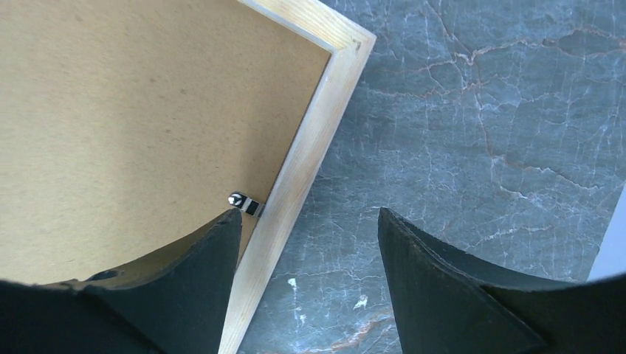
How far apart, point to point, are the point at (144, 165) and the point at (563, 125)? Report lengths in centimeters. about 26.5 centimeters
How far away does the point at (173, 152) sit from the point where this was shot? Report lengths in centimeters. about 15.9 centimeters
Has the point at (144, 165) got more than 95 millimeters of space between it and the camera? yes
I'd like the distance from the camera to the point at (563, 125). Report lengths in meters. about 0.217 meters
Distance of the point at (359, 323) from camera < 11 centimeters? no
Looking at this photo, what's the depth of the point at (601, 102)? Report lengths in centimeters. about 22.2 centimeters
